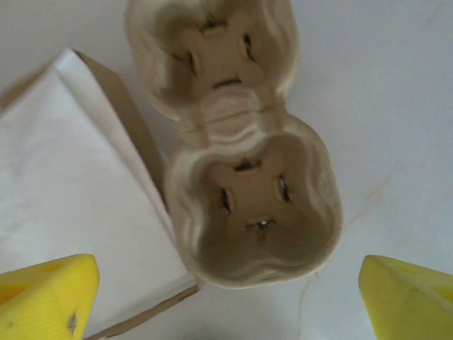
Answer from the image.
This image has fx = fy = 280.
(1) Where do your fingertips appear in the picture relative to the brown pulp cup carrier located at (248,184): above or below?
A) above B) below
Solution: B) below
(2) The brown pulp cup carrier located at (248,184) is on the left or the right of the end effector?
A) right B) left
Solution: A) right
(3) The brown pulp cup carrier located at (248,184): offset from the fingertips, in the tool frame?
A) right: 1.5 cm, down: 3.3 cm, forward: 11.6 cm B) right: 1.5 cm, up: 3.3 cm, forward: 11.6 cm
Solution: A) right: 1.5 cm, down: 3.3 cm, forward: 11.6 cm
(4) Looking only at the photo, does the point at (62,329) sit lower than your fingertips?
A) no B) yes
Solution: B) yes
